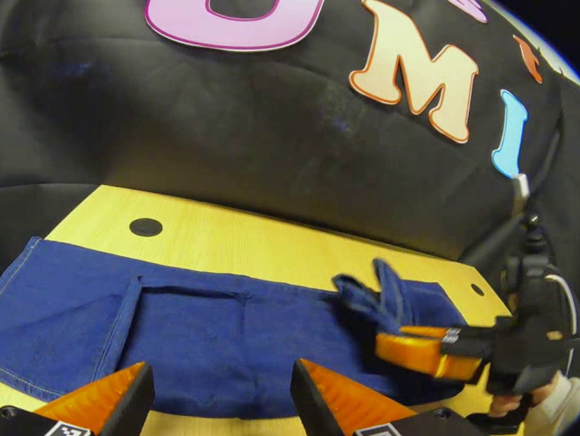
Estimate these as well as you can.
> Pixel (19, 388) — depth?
97 mm
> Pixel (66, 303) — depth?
199 mm
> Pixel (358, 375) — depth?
256 mm
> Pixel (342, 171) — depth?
522 mm
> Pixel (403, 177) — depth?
554 mm
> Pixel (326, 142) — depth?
484 mm
